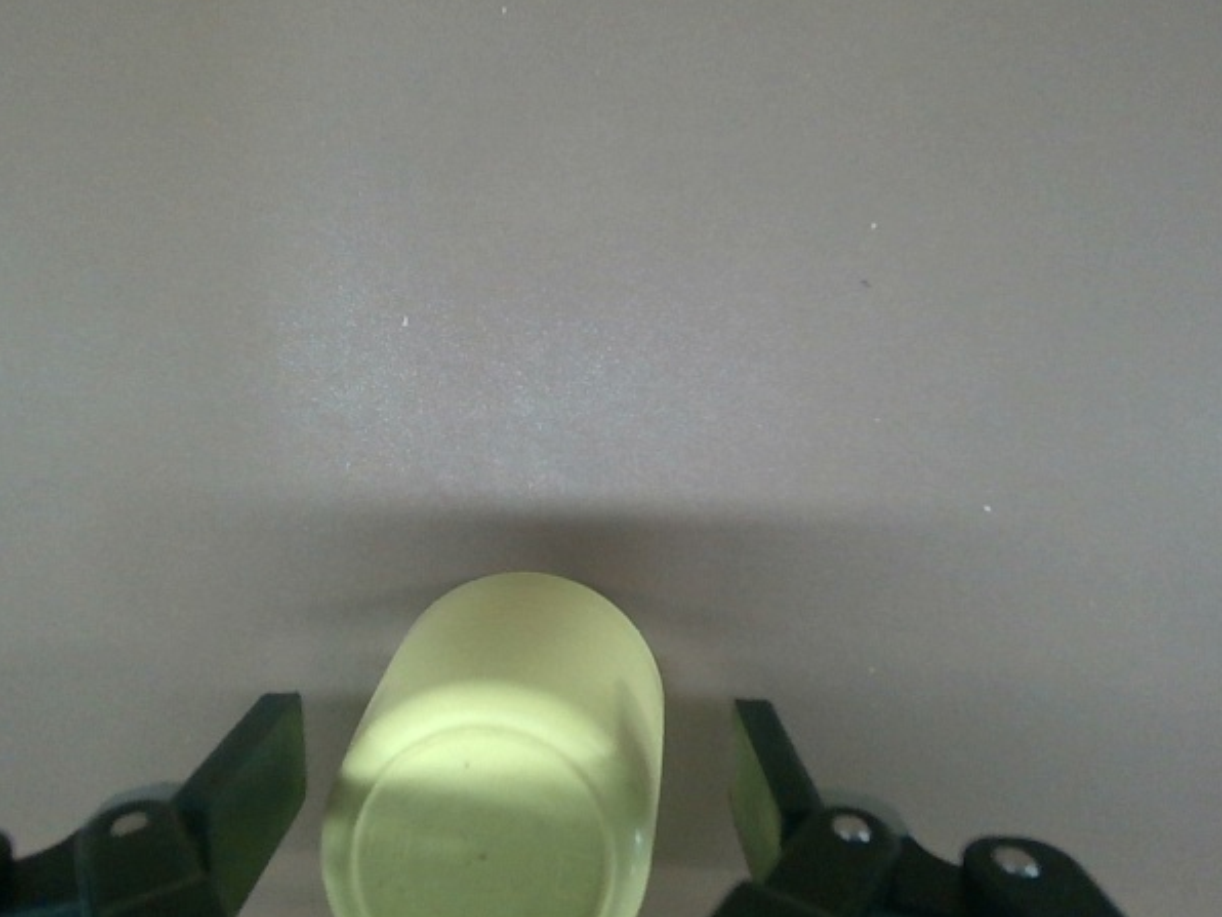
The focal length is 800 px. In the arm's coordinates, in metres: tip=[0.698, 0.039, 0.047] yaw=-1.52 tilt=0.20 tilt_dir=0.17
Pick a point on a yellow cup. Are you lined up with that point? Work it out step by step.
Yellow cup: at (497, 792)
Going straight down, the gripper lands at: (524, 725)
Offset right in the image ≈ -0.001 m
Offset up in the image ≈ -0.001 m
Image right, in the arm's axes = (cos(yaw), sin(yaw)) = (cos(-1.52), sin(-1.52)) = (0.051, -0.999)
Image up, in the arm's axes = (-sin(yaw), cos(yaw)) = (0.999, 0.051)
Move = offset right · image right + offset up · image up = -0.001 · (0.051, -0.999) + (-0.001) · (0.999, 0.051) = (-0.001, 0.001) m
Goal = tip + move = (0.698, 0.039) + (-0.001, 0.001) = (0.697, 0.040) m
Length of the move = √((-0.001)² + 0.001²) = 0.001 m
Lined up (within 0.02 m)? 0.001 < 0.02, so yes
